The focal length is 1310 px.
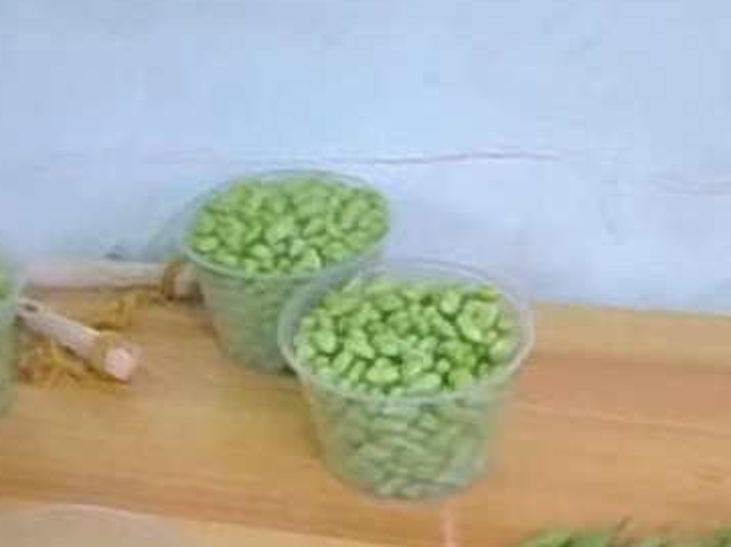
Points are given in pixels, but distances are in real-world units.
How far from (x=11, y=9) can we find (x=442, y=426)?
1.171ft

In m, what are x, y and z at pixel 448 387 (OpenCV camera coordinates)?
(0.036, 0.049, 0.571)

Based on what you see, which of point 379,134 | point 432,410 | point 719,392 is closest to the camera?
point 432,410

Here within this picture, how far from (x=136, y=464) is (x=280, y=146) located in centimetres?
20.0

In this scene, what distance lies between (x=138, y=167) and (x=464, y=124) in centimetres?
19.5

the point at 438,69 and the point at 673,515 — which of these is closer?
the point at 673,515

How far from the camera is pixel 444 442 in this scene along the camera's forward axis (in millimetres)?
583

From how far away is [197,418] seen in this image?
0.689 m

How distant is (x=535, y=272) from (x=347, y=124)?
5.36 inches

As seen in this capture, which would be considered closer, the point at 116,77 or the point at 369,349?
the point at 369,349

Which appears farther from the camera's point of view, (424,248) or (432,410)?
(424,248)

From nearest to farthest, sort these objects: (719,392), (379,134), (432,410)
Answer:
(432,410) → (719,392) → (379,134)

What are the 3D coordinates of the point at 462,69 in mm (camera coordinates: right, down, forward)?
(52, -108, 701)

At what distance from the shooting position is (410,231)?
75.8 cm

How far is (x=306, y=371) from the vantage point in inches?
23.11

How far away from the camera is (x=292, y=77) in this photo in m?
0.726

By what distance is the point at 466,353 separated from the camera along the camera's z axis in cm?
59.1

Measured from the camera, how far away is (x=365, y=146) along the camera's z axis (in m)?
0.737

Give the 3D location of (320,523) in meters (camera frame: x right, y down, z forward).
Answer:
(-0.022, 0.122, 0.642)

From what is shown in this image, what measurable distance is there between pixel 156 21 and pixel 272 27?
6.5 centimetres

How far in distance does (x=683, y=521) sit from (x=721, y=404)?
8.3 centimetres

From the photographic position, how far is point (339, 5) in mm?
693

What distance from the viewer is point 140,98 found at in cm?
74.5
